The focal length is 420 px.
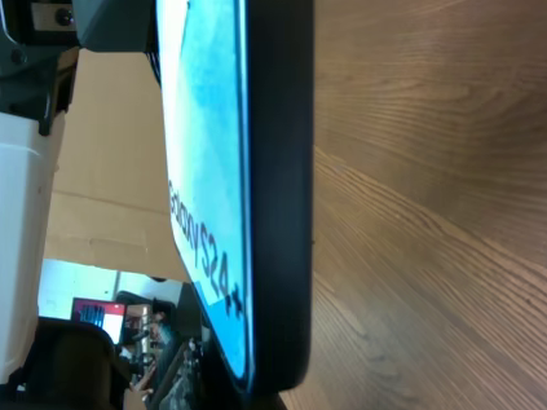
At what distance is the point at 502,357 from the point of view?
13.18 inches

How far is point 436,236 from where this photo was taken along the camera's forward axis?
0.424m

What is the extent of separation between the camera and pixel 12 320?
0.253m

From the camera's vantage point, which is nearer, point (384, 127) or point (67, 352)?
point (67, 352)

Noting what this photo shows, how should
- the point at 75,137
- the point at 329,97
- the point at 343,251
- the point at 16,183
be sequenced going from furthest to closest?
the point at 75,137 > the point at 329,97 > the point at 343,251 > the point at 16,183

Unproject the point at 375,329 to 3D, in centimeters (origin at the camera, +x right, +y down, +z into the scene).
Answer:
(11.4, 14.1, 48.8)

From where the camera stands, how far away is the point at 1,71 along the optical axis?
195 millimetres

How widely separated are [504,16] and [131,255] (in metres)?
0.767

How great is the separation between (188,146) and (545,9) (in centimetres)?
39.2

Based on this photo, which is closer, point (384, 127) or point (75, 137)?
point (384, 127)

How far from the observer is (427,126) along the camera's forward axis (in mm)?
466

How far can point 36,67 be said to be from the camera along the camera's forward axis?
202 mm

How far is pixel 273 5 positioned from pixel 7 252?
0.260 meters

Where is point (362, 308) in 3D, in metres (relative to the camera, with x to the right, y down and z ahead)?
(0.106, 0.125, 0.520)

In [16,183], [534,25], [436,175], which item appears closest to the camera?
[16,183]

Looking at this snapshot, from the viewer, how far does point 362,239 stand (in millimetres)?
547

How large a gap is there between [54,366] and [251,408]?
28.5 centimetres

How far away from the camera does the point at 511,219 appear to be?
1.147ft

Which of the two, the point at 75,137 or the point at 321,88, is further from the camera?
the point at 75,137

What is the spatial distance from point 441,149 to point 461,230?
0.090 meters

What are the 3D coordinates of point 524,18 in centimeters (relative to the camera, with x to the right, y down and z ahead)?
(20.8, -15.5, 37.3)

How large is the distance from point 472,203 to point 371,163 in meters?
0.183

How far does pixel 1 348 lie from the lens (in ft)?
0.839
